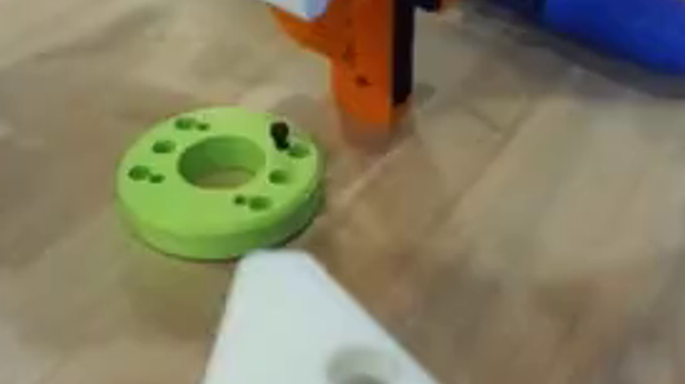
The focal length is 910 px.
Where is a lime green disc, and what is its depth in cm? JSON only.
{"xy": [222, 171], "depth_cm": 43.1}
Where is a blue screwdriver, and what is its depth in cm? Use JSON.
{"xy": [628, 18], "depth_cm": 51.7}
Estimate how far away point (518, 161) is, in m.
0.461
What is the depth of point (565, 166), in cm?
46.0
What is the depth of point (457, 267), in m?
0.399
